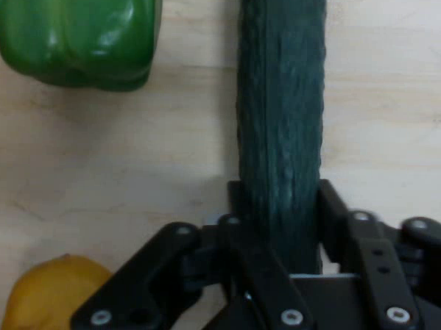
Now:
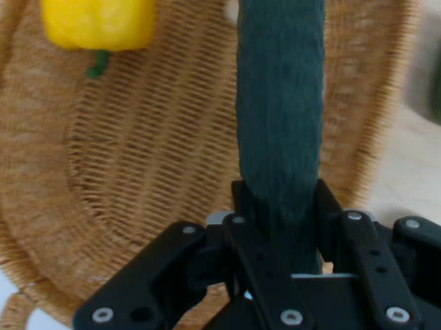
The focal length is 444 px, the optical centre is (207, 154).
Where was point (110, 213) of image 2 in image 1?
out of view
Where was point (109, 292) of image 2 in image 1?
on the gripper
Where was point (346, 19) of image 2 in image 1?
out of view
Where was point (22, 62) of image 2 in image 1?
out of view
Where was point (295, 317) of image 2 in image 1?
on the gripper
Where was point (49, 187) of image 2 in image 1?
out of view
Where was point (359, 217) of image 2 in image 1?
on the gripper
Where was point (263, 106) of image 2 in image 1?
moved
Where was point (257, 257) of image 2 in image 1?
on the gripper
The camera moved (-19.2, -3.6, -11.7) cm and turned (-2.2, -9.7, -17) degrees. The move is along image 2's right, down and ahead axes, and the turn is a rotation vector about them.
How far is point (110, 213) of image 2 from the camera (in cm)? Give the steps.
In image 1: out of view, so can't triangulate
Depth by eye ≈ 34.1 cm
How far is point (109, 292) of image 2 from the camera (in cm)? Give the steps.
In image 1: it moves with the camera, so can't triangulate
Depth by eye ≈ 11.2 cm
